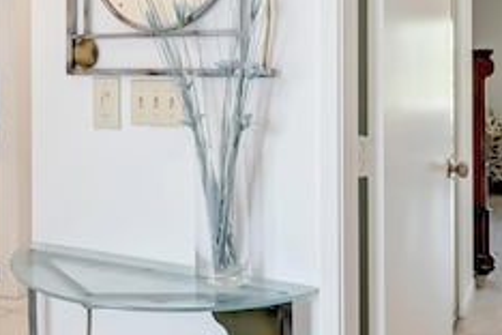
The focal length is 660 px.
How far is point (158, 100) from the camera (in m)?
1.58
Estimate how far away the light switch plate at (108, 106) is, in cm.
166.1
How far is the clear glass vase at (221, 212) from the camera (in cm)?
141.3
